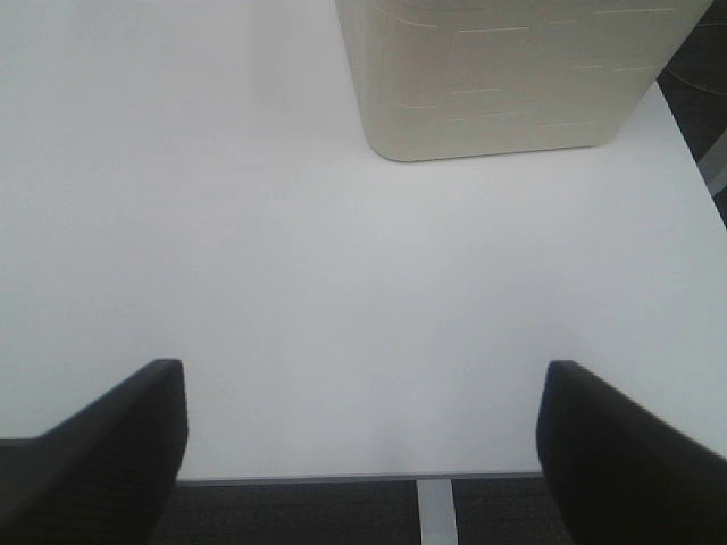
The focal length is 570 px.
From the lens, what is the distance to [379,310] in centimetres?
38.3

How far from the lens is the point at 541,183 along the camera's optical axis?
1.482ft

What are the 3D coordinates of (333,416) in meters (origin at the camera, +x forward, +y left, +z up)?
(0.343, 0.018, -0.098)

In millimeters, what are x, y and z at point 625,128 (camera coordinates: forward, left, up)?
(487, -222, 105)

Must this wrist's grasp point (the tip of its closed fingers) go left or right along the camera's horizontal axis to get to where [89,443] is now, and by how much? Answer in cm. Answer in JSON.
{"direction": "left", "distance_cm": 4.0}

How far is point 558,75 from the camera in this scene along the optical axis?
38.3cm

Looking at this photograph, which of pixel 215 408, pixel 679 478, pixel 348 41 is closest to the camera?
pixel 679 478

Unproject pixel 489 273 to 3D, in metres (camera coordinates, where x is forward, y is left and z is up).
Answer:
(0.403, -0.089, -0.014)

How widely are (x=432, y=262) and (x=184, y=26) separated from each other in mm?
337

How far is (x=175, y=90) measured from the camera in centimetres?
49.3

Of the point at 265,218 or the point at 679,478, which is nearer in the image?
the point at 679,478

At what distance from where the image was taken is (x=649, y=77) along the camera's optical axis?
396 millimetres

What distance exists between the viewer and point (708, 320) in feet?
1.27

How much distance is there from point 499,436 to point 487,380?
34 mm

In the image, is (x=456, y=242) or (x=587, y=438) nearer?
(x=587, y=438)

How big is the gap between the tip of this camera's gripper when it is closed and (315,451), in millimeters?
228

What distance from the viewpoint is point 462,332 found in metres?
0.38

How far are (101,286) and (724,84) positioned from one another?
68.90 inches

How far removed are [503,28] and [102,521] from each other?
0.33 meters

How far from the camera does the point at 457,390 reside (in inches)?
13.97

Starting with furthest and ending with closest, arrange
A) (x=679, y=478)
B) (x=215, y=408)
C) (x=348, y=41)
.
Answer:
(x=348, y=41)
(x=215, y=408)
(x=679, y=478)

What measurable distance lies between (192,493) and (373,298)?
161 millimetres

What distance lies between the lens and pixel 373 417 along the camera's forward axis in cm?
34.3

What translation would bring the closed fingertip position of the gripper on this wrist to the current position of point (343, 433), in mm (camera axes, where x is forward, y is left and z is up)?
(217, 12, -75)

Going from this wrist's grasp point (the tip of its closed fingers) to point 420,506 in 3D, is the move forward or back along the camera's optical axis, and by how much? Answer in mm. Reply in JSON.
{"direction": "forward", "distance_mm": 209}

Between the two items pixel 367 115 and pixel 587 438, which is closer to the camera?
pixel 587 438

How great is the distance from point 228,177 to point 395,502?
26.2cm
